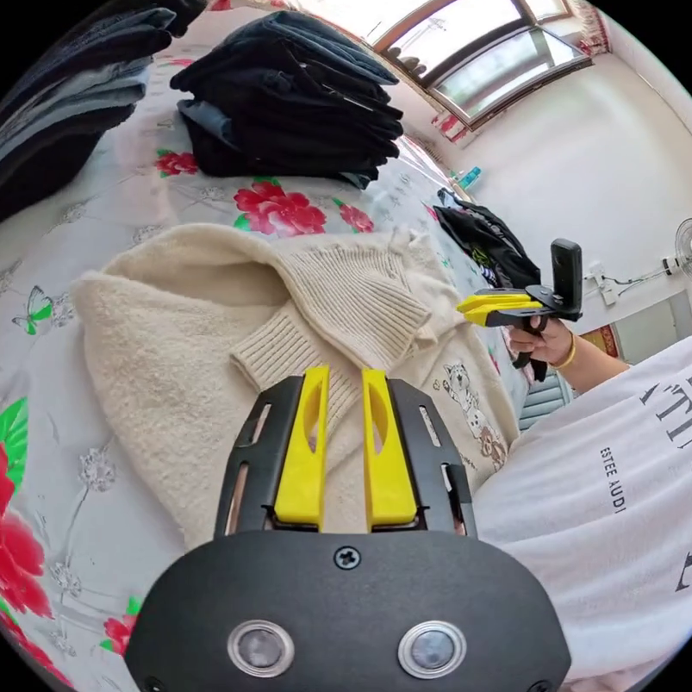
Operator: The point at (536, 239) is it farther from camera than the point at (256, 332)?
Robot: Yes
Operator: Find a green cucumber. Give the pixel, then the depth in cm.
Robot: Green cucumber not found
Operator: What's the depth to the point at (231, 254) (cm)?
Robot: 21.5 cm
